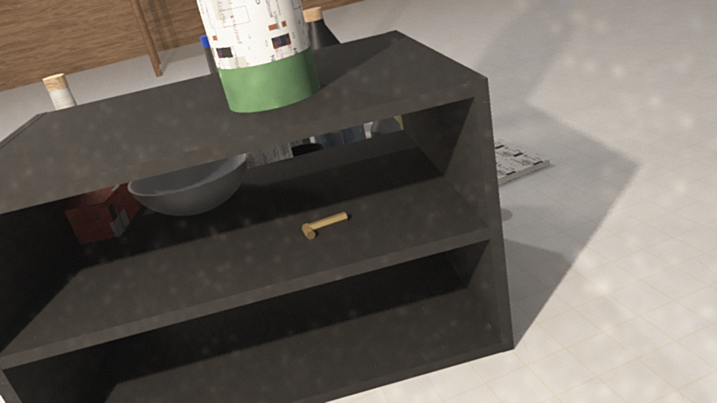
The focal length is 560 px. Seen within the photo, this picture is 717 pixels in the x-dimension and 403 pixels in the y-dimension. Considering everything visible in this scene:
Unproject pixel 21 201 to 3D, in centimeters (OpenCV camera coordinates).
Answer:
(-25.5, 0.0, 42.3)

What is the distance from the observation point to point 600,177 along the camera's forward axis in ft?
2.809

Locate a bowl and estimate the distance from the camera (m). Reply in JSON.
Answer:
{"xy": [190, 178], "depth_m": 0.728}

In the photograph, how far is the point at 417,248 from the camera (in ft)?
1.642

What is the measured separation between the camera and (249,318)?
0.685 m

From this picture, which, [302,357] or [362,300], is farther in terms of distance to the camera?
[362,300]

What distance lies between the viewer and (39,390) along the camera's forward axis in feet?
1.720

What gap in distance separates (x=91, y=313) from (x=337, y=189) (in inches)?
11.13

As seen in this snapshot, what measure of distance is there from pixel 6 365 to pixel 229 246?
21.4 cm

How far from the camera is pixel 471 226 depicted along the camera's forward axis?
0.512 metres

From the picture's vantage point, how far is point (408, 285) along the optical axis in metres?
0.681

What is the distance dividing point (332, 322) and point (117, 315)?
24.0 centimetres

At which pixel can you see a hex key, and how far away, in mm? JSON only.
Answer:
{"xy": [323, 224], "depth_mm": 562}

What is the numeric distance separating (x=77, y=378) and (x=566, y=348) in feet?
1.676

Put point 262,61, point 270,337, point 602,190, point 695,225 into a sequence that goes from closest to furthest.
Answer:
point 262,61 < point 270,337 < point 695,225 < point 602,190

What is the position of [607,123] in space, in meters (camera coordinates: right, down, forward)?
(0.462, -0.145, 1.039)

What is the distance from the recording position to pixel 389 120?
3.265 ft

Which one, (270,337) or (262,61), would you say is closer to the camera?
(262,61)

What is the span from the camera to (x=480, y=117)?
460 millimetres

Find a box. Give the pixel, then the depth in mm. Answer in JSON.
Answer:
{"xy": [102, 213], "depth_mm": 632}
